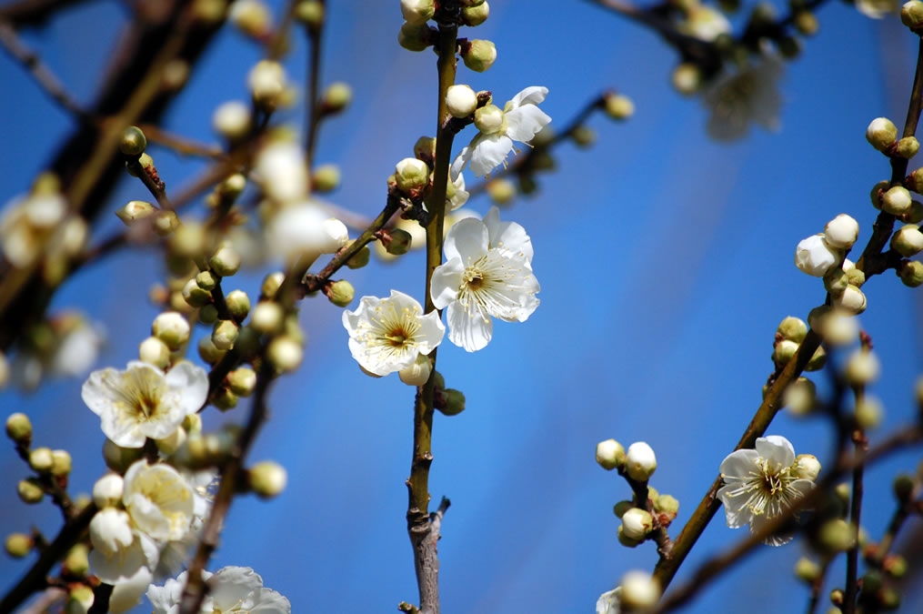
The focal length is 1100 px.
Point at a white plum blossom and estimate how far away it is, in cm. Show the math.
Pixel: (485, 279)
Endpoints: (468, 351), (497, 210)
Size in pixels = √((497 − 468)² + (351 − 210)²) = 144 px
True size ≈ 2.6 cm
Depth = focal length × true size / size in pixels = 1100 × 2.6 / 144 = 19.9 cm
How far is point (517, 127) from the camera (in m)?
0.196
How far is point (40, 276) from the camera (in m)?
0.137
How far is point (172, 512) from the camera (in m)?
0.166
